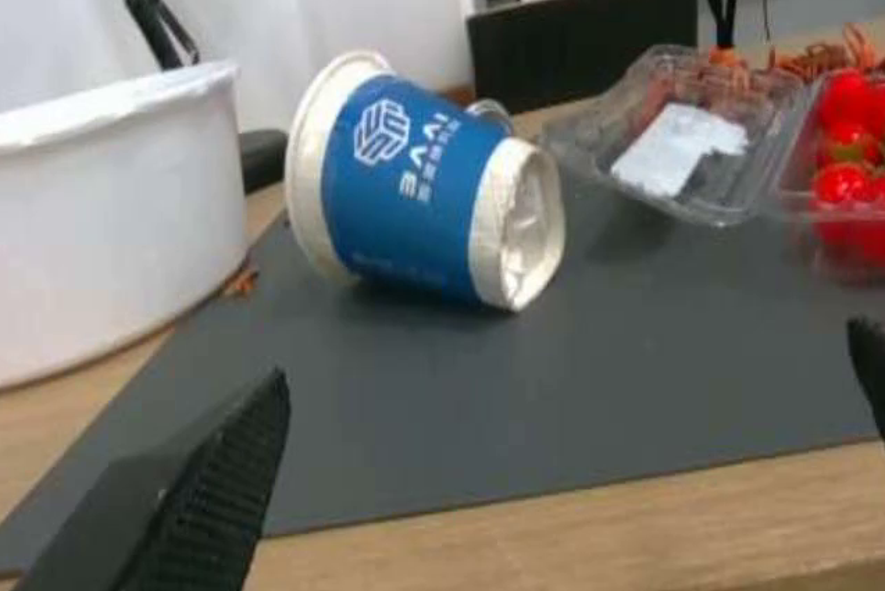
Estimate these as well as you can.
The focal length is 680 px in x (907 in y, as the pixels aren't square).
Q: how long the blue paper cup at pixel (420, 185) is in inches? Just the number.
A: 5.1
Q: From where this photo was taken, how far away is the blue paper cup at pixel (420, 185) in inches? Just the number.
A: 11.5
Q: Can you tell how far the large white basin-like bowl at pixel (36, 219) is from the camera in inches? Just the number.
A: 12.3
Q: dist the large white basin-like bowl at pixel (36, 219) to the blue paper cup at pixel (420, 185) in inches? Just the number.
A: 7.2
